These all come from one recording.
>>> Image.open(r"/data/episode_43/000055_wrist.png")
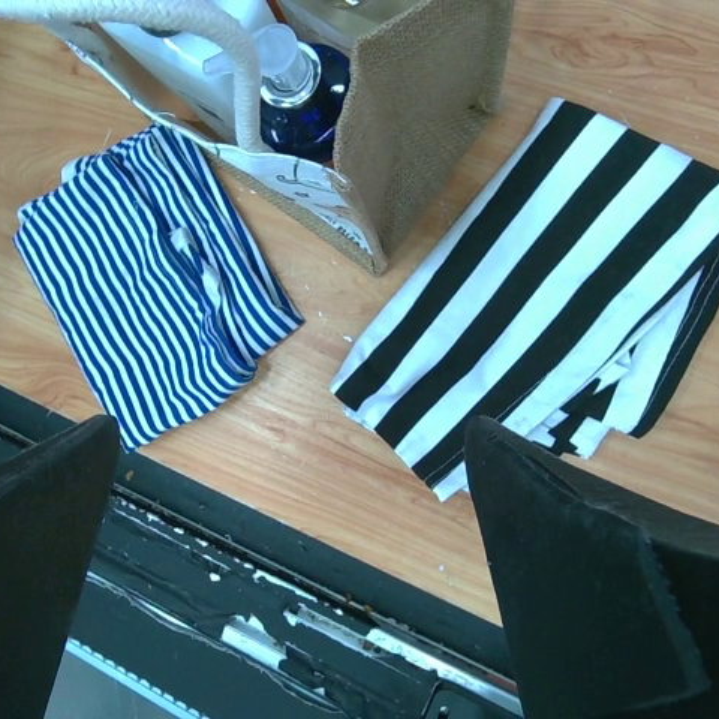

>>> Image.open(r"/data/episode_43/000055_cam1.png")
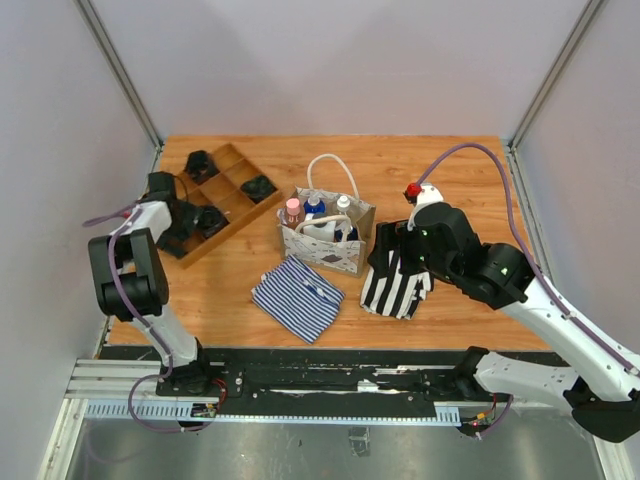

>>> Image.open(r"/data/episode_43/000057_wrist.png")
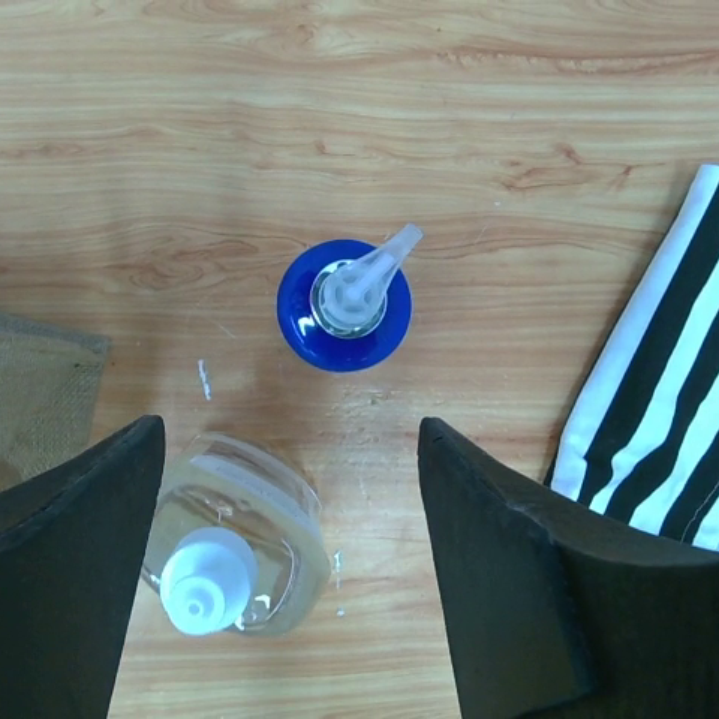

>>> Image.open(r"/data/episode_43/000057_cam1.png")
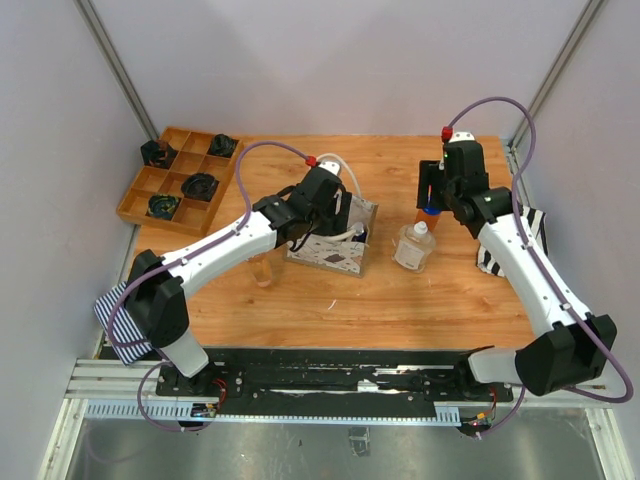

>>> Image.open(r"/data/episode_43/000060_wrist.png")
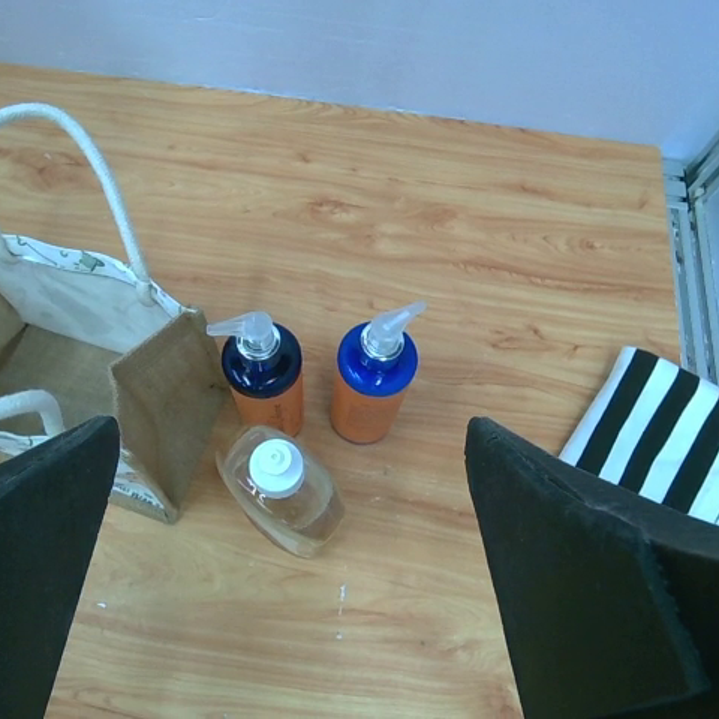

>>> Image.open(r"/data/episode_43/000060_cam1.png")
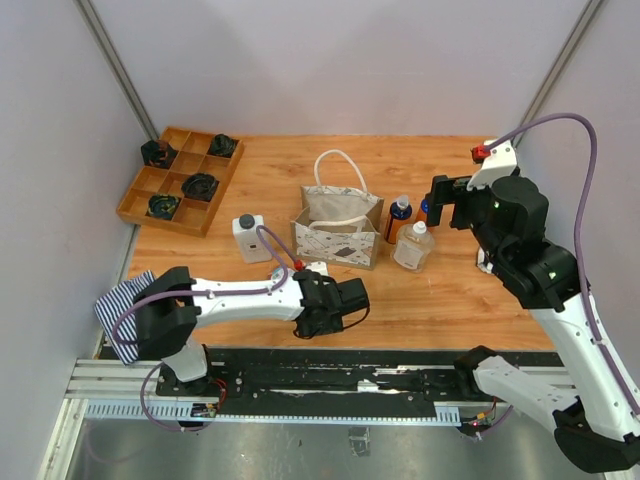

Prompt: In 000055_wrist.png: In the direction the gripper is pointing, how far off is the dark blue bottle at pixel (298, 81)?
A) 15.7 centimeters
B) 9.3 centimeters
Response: A)

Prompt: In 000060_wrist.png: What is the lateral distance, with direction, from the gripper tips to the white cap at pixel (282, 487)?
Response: left by 1.1 centimeters

